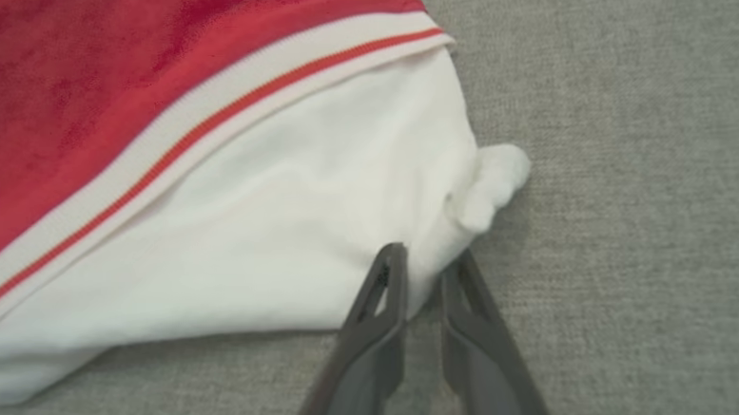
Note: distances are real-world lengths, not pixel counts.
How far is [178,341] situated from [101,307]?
0.061 ft

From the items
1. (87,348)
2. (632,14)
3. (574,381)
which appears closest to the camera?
(574,381)

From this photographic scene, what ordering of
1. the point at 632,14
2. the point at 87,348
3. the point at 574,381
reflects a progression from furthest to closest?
the point at 632,14 → the point at 87,348 → the point at 574,381

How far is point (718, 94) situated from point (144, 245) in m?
0.147

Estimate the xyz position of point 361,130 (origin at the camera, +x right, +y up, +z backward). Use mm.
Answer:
(-2, 20, -124)

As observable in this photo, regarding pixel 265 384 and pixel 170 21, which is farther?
pixel 170 21

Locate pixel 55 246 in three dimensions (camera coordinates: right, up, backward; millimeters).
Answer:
(-76, -9, -117)

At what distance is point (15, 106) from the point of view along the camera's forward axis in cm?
12.7

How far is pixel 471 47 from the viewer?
0.475 ft

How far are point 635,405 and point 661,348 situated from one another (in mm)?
12

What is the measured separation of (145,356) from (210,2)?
92 millimetres

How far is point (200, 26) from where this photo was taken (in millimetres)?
129

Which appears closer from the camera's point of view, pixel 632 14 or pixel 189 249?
pixel 189 249

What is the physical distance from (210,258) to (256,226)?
1.2cm

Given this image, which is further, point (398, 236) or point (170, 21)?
point (170, 21)

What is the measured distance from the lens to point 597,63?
12.8 centimetres

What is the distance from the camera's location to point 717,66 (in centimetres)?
11.7

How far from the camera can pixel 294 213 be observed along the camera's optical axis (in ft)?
0.370

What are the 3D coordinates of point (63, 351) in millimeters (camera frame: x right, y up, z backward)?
(-69, -33, -109)

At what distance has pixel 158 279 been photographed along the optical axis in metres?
0.109

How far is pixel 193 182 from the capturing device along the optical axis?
0.118 metres

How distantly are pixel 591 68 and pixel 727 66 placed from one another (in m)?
0.034

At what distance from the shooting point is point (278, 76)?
0.406 feet
